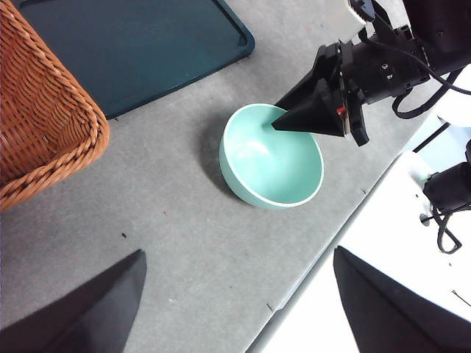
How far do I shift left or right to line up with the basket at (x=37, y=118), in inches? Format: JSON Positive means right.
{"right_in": -7.1}
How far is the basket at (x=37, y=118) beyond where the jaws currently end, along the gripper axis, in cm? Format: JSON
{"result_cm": 19.1}
